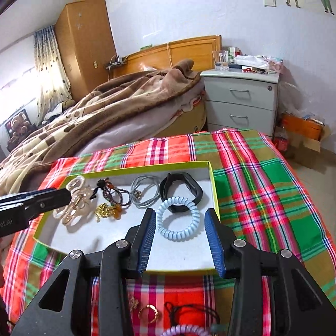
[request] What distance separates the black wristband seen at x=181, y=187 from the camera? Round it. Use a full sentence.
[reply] The distance between the lens and the black wristband seen at x=181, y=187 is 24 centimeters.
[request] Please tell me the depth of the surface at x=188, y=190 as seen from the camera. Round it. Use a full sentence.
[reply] In this image, the depth of the surface at x=188, y=190 is roughly 23 centimeters.
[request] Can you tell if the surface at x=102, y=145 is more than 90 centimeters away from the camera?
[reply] no
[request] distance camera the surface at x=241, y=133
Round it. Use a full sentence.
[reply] Relative to the camera, the surface at x=241, y=133 sits at a depth of 32 centimeters.
